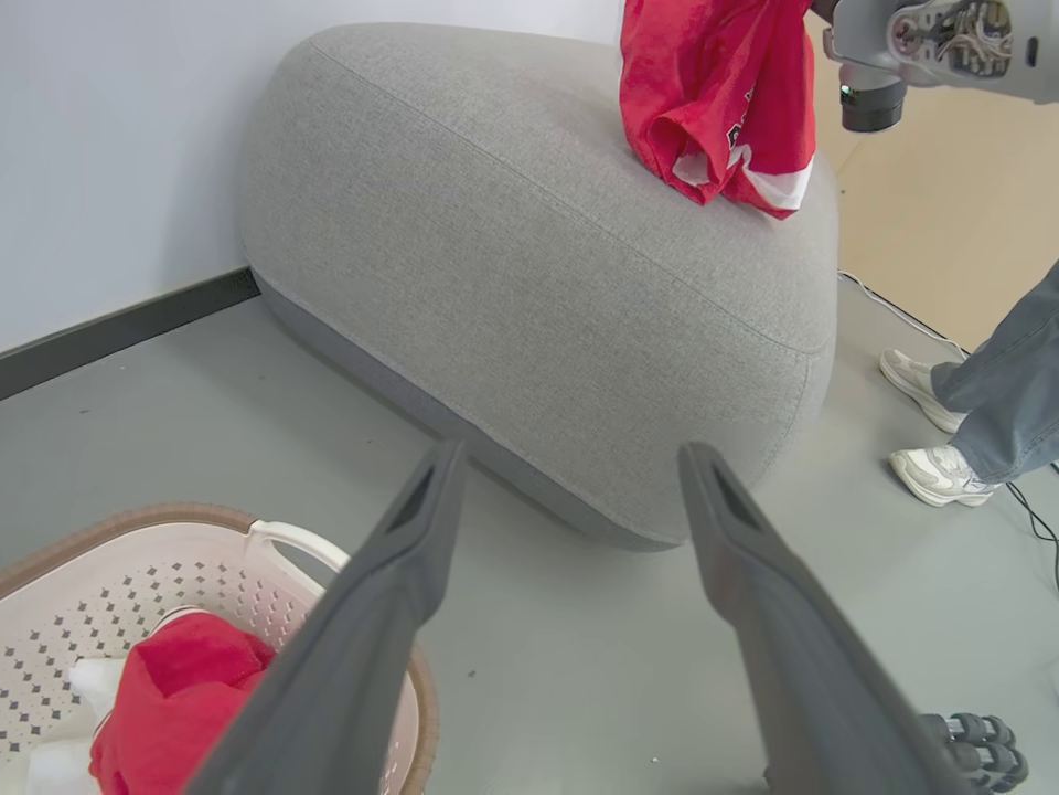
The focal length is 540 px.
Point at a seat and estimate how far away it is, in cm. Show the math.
Position in the image: (537, 253)
Edge pixels: (258, 101), (817, 411)
Size in pixels = sqrt((817 - 258)^2 + (411 - 101)^2) = 639 px
Real size ≈ 52.5 cm
Depth = focal length * real size / size in pixels = 540 * 52.5 / 639 = 44.4 cm
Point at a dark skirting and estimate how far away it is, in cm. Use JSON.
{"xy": [63, 354], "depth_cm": 46.7}
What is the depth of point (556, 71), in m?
0.53
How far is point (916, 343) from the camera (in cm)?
153.0
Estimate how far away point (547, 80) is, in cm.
49.1
